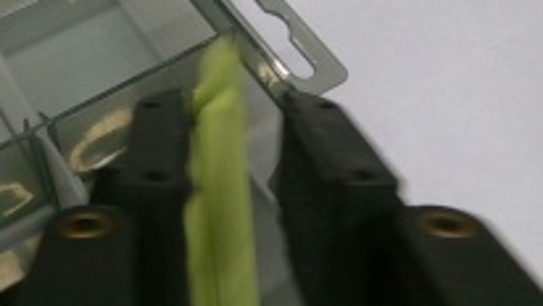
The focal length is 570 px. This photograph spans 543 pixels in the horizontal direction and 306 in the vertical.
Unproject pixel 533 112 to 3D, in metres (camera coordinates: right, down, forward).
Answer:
(0.079, -0.013, 0.186)

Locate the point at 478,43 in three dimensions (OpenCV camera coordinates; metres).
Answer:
(0.066, -0.036, 0.194)

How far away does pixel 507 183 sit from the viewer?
172mm

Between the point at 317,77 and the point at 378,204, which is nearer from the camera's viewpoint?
the point at 378,204

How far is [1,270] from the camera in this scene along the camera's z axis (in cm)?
12.8

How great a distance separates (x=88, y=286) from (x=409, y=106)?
135 millimetres

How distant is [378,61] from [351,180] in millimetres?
111

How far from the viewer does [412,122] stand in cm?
17.4

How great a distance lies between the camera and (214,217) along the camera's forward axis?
9.9cm

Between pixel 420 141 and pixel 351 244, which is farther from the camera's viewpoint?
pixel 420 141

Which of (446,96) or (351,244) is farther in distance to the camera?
(446,96)

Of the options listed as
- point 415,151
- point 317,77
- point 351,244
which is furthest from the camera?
point 415,151

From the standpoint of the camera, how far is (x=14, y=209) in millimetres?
128

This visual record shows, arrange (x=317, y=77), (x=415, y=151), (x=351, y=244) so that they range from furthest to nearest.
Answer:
(x=415, y=151) → (x=317, y=77) → (x=351, y=244)

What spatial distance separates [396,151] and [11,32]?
11.6 centimetres

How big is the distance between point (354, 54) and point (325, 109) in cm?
8.6

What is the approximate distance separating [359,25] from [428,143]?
44 mm

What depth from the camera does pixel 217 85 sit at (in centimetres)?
10.5

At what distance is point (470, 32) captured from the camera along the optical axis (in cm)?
19.6

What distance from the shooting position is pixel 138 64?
0.533ft

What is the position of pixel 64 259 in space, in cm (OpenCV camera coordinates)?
(-2.4, 1.2, 6.3)

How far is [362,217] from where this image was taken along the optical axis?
0.079 meters
